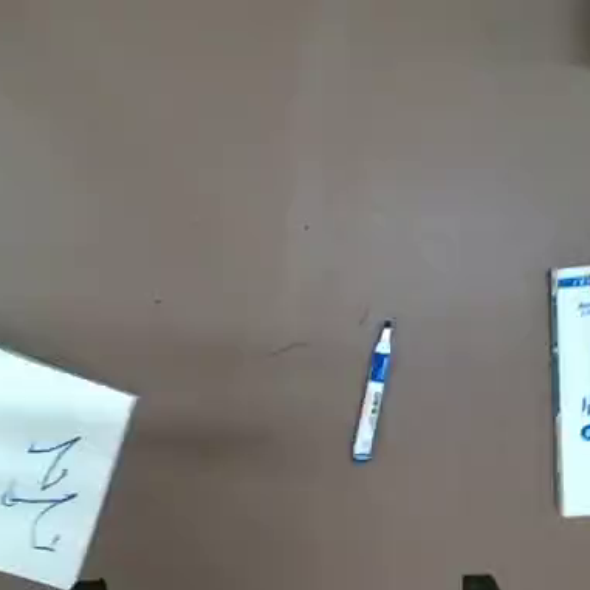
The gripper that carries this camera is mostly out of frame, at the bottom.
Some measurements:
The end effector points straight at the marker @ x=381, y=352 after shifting sixty-one millimetres to the right and twenty-four millimetres up.
